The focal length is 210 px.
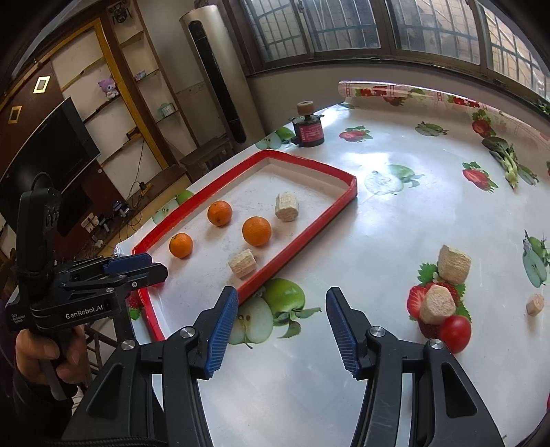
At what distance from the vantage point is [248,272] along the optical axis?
0.225 meters

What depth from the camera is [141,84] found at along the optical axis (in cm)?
121.7

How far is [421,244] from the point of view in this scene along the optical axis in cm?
19.8

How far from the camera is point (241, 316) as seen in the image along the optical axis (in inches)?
8.05

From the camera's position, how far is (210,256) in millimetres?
268

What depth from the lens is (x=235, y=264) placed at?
21.9cm

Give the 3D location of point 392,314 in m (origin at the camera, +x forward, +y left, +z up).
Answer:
(0.163, -0.101, -0.070)

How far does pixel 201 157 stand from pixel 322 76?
109.6 cm

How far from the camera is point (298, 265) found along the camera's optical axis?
0.747 ft

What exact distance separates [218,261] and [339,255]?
14.6 cm

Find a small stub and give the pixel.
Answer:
(534, 304)

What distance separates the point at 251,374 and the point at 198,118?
88.57 inches

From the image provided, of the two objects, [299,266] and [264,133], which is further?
[264,133]

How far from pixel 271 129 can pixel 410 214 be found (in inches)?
86.37

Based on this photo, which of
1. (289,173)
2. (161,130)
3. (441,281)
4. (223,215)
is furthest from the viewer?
(161,130)

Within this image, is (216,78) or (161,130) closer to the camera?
(216,78)

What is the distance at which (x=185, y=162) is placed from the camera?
1.450 meters

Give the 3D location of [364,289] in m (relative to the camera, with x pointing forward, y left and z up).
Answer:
(0.188, -0.081, -0.051)
